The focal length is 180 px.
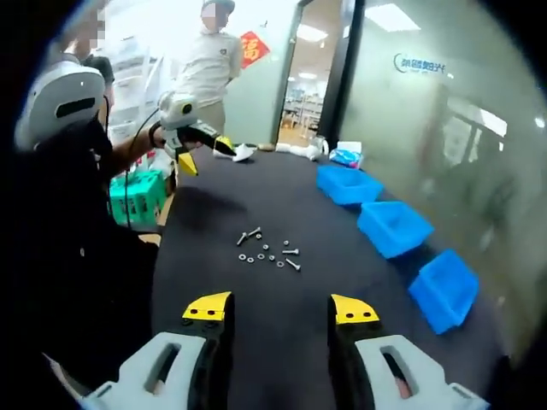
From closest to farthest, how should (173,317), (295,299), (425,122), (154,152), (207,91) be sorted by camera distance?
(173,317), (295,299), (425,122), (207,91), (154,152)

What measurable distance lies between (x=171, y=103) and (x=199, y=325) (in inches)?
13.75

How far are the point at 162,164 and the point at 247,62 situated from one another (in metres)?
1.259

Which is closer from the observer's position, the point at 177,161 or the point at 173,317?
the point at 173,317

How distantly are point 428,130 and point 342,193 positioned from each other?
1.354 feet

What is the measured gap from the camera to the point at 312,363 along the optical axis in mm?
136

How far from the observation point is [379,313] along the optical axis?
0.635 ft

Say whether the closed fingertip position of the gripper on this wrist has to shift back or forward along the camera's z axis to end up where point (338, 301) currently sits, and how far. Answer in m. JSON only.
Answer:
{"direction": "back", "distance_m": 0.035}

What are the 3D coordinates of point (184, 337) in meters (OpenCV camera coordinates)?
(-0.041, 0.054, 0.053)

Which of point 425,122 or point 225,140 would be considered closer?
point 225,140

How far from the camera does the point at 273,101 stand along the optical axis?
1.546 metres

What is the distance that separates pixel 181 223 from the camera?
0.279m

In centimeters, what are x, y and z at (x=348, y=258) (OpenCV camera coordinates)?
(11.0, 8.0, 28.0)

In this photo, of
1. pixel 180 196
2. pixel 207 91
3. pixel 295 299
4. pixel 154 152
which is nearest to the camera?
pixel 295 299

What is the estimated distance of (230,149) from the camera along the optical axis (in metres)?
0.326

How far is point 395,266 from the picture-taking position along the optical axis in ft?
0.901

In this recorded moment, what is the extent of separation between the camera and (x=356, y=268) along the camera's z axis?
0.263m

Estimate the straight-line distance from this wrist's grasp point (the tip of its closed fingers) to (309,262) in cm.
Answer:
13.8

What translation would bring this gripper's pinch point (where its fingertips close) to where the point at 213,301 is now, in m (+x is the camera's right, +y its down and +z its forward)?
(-0.050, -0.003, -0.040)

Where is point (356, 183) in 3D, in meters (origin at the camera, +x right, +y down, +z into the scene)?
(0.235, -0.086, 0.534)

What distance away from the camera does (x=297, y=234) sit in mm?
311

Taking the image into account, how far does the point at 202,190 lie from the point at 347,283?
0.345 m

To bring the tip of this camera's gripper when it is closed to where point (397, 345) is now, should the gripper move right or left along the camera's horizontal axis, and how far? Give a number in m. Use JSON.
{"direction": "right", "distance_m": 0.036}

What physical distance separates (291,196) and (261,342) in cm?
32.2

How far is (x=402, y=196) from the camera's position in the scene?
559 mm

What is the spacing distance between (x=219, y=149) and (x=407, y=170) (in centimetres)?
60.9

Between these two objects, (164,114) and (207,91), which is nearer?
(164,114)
